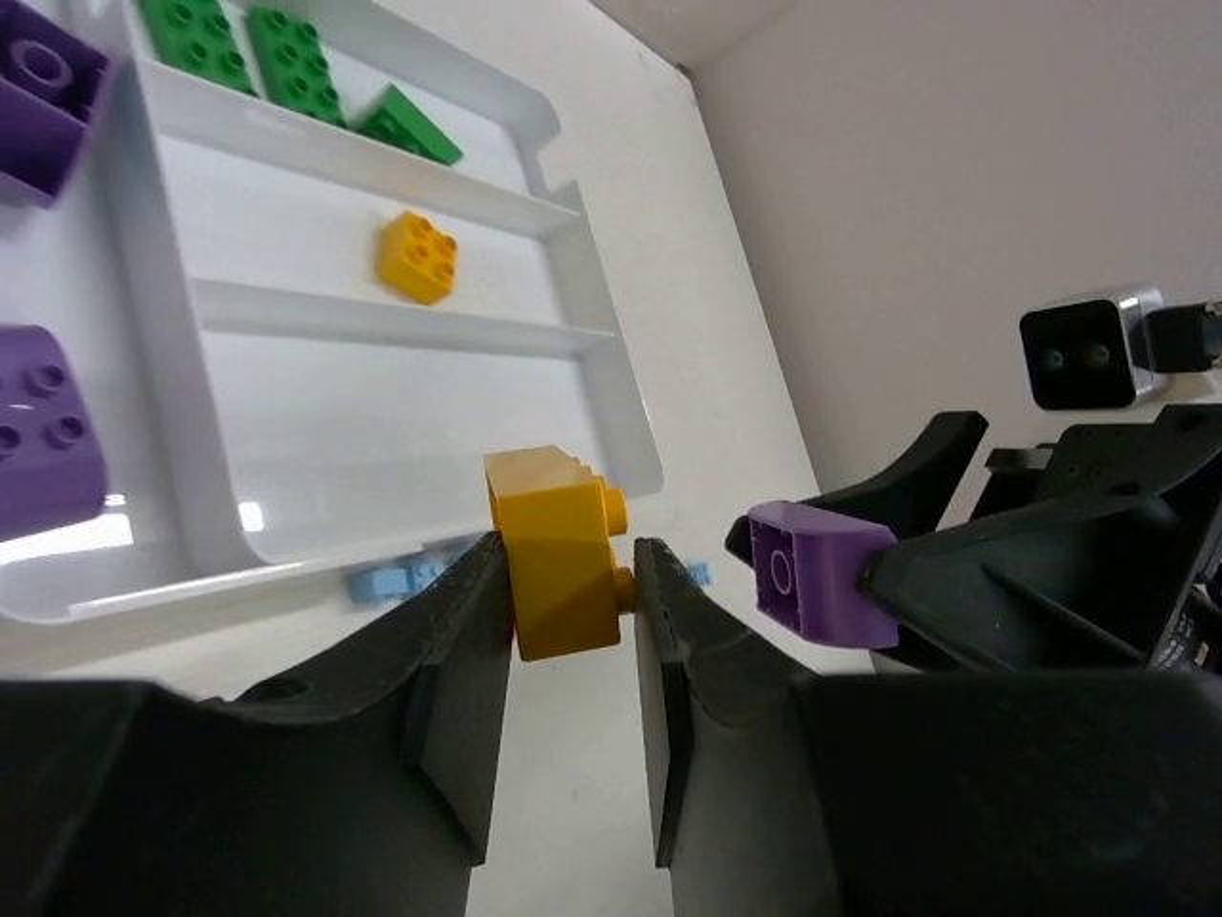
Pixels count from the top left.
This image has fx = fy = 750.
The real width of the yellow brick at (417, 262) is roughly 38 mm.
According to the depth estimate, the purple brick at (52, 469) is 208 mm from the camera.
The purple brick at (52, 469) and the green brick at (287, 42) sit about 227 mm from each other.
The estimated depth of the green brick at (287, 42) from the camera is 331 mm.
